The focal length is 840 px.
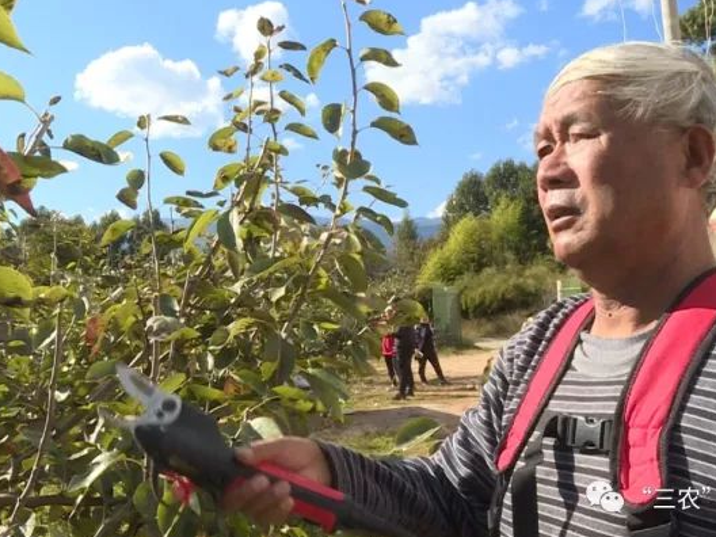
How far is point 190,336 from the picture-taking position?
1.81 meters

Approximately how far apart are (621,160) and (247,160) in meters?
1.08

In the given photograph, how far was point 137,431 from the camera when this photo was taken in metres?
0.86

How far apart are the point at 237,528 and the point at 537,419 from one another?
2.01ft

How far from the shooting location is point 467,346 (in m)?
25.8

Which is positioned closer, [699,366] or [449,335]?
[699,366]

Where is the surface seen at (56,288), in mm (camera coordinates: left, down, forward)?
(599, 39, 1655)

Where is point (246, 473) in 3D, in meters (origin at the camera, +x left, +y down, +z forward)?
(0.13, 0.24, 0.97)

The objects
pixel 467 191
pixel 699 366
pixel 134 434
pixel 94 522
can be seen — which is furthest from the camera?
pixel 467 191

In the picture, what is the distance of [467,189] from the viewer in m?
63.4

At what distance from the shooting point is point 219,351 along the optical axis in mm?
1795

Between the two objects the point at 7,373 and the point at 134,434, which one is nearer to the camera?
the point at 134,434

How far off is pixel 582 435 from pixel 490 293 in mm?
31286

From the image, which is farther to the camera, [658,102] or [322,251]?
[322,251]

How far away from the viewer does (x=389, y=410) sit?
12.6 meters

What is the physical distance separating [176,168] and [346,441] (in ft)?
25.7

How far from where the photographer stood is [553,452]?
121 centimetres

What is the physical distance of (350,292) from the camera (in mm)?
1992

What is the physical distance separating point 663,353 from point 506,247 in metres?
41.9

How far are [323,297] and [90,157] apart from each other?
2.61 ft

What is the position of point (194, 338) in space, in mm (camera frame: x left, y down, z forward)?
(373, 159, 1909)

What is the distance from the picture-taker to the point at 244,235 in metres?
1.96

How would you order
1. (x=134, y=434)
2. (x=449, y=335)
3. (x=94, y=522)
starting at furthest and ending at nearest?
(x=449, y=335), (x=94, y=522), (x=134, y=434)
